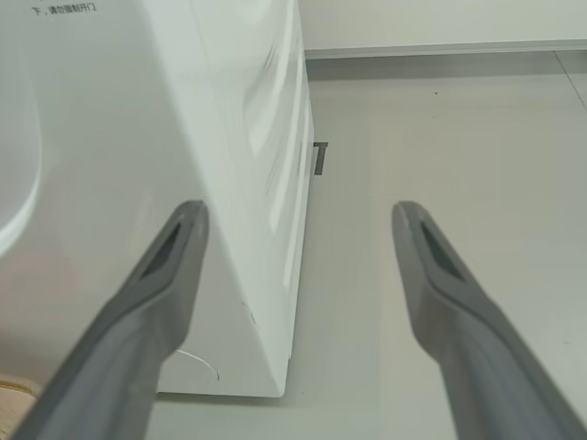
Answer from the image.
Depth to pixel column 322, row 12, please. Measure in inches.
I'd say 30.2 inches.
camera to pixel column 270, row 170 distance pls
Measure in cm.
I'd say 40.4 centimetres.
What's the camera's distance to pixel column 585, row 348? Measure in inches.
Estimated at 19.4 inches.
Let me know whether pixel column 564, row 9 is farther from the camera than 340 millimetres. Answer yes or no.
Yes
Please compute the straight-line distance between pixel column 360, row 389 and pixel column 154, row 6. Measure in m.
Estimated: 0.414 metres.
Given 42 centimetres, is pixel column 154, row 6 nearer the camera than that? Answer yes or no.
Yes
